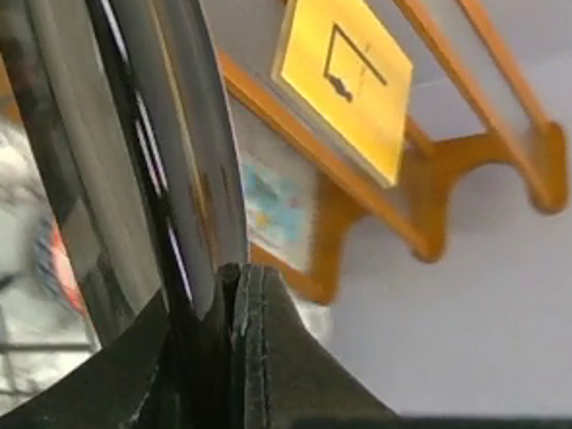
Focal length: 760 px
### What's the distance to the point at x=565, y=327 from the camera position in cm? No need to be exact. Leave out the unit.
85

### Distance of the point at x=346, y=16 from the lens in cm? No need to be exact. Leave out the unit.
72

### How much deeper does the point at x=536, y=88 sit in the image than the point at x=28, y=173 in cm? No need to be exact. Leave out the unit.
33

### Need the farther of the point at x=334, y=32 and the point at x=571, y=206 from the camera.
point at x=571, y=206

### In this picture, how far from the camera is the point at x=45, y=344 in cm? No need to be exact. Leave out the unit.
59

